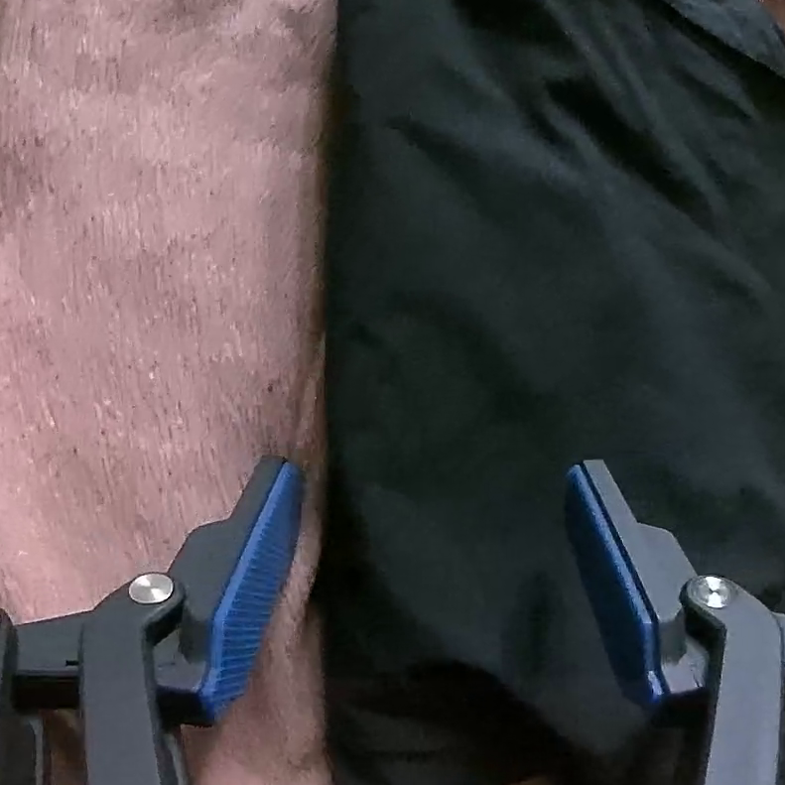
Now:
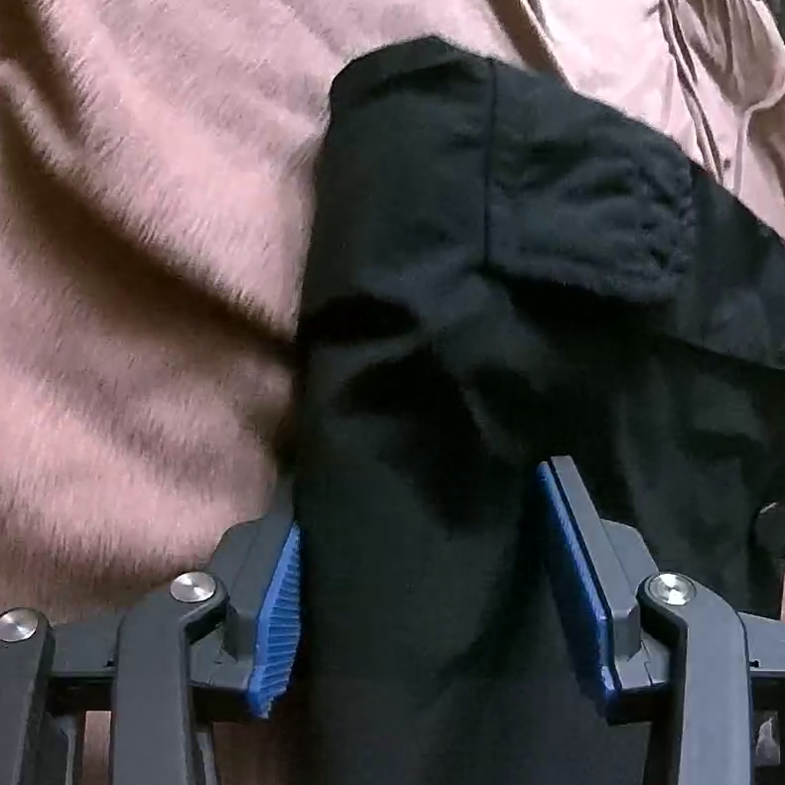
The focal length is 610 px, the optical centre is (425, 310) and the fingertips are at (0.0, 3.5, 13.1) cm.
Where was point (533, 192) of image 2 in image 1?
out of view
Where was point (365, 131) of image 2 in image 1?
out of view
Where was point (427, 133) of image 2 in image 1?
out of view
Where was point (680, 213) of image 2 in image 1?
out of view
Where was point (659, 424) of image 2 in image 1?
[640, 39]
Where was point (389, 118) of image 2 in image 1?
out of view
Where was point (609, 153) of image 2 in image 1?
out of view
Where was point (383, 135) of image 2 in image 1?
out of view
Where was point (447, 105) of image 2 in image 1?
out of view
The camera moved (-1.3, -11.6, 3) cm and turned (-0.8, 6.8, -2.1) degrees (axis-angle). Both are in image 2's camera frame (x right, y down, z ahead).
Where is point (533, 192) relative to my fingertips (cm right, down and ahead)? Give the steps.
In image 1: out of view, so can't triangulate
Estimated depth ≈ 11.6 cm
Right of the camera = (x - centre x) * depth / focal length = (533 - 425) * 11.6 / 610 = 2.1 cm
Down from the camera = (y - centre y) * depth / focal length = (192 - 310) * 11.6 / 610 = -2.2 cm
From the fingertips = (right, down, depth) - fingertips = (2.1, -2.2, 11.6) - (0.0, 3.5, 13.1) = (2.1, -5.7, -1.5) cm
Is that point where the fingertips would close? no
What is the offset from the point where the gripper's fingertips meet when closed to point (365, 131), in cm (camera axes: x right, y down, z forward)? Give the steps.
In image 1: out of view, so can't triangulate
Estimated depth ≈ 11.3 cm
Right of the camera = (x - centre x) * depth / focal length = (365 - 425) * 11.3 / 610 = -1.1 cm
Down from the camera = (y - centre y) * depth / focal length = (131 - 310) * 11.3 / 610 = -3.3 cm
From the fingertips = (right, down, depth) - fingertips = (-1.1, -3.3, 11.3) - (0.0, 3.5, 13.1) = (-1.1, -6.8, -1.8) cm
Is that point where the fingertips would close? no
